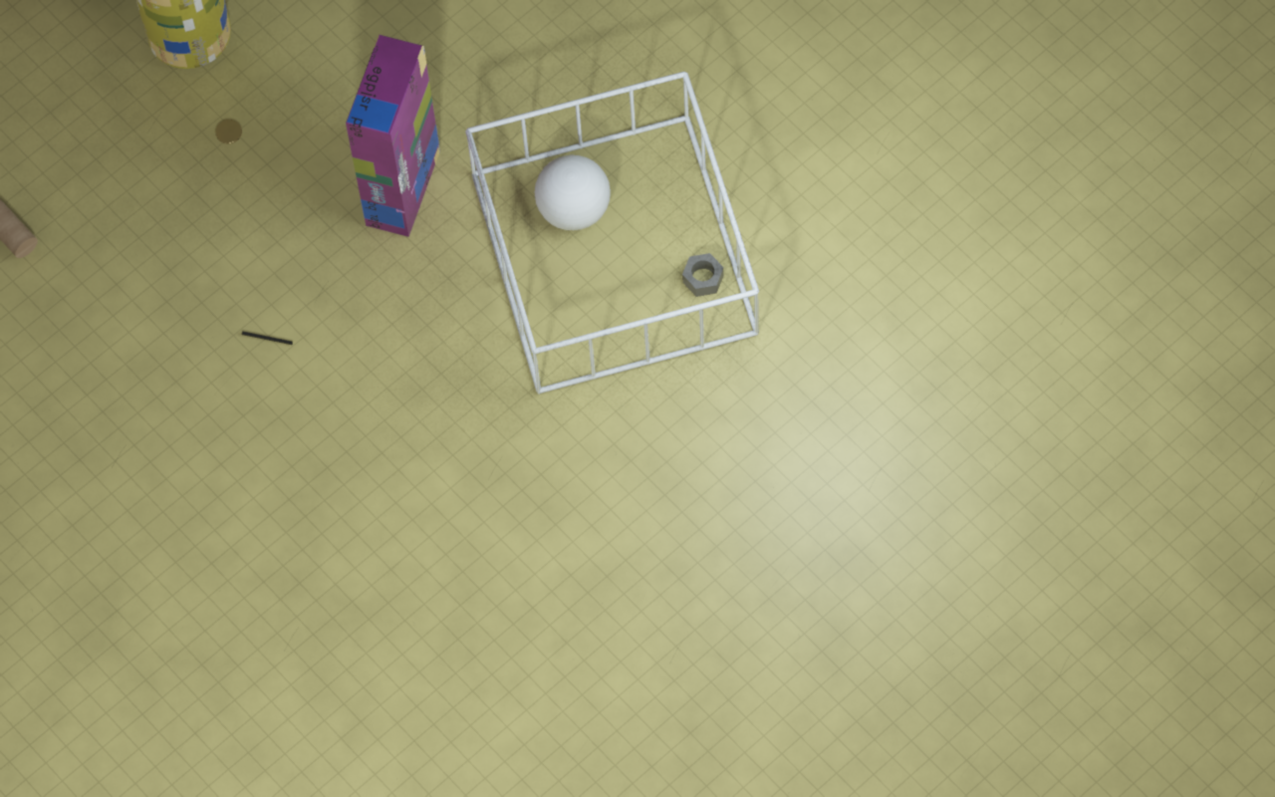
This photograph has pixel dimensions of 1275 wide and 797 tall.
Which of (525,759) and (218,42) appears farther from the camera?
(218,42)

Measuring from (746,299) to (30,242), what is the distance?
0.637m

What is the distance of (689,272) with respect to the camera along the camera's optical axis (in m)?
3.664

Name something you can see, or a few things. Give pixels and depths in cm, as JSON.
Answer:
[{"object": "coin", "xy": [228, 132], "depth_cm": 375.2}, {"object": "ball", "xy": [572, 192], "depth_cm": 364.8}]

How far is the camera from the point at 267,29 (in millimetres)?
3797

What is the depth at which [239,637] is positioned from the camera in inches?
139.88

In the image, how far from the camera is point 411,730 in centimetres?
351.3

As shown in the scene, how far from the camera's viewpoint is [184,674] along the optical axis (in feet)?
11.615

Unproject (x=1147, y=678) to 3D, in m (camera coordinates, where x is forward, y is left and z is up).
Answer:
(3.513, -0.430, -0.236)

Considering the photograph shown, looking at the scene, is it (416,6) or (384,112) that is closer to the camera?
(384,112)

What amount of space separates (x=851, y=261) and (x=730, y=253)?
107 mm

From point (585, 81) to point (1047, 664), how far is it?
0.690 metres

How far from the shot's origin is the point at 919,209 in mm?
3702

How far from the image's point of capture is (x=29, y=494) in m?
3.613

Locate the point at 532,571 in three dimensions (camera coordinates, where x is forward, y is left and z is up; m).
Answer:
(3.570, 0.090, -0.148)

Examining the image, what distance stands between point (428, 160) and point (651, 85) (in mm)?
212

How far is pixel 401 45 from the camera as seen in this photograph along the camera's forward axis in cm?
356.2
